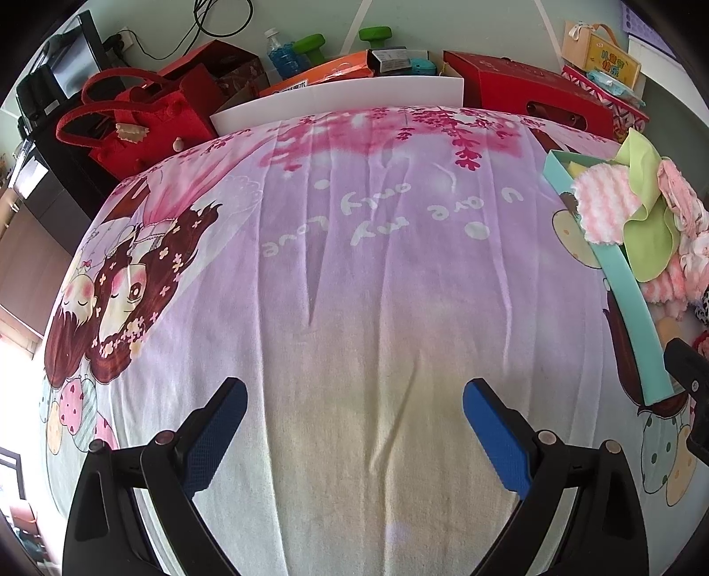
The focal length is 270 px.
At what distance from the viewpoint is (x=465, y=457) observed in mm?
109

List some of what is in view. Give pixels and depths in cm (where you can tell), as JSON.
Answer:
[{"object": "white board", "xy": [337, 107], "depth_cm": 32.7}, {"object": "tray", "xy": [629, 301]}, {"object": "pink cartoon bedsheet", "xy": [355, 275], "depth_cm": 16.9}, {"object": "red bag", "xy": [133, 129]}]

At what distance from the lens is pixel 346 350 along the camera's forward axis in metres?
0.14

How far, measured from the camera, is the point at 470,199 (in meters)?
0.19

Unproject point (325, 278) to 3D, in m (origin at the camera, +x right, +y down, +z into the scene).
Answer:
(-0.017, -0.016, 0.170)

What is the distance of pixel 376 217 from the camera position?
0.629 feet

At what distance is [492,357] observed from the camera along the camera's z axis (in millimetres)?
131

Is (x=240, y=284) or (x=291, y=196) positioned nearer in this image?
(x=240, y=284)

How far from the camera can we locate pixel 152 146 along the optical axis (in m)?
0.35

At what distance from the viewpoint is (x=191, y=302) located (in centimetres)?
17.7

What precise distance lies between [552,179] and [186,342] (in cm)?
33.6

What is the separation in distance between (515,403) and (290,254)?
16.8 centimetres

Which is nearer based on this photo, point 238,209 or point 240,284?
point 240,284

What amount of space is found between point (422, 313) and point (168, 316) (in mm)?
183

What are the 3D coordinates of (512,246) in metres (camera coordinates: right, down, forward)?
(0.110, -0.041, 0.163)

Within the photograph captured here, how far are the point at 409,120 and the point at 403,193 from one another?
5.87 inches

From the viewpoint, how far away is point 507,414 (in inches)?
2.96

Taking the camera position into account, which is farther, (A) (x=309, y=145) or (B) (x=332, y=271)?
(A) (x=309, y=145)
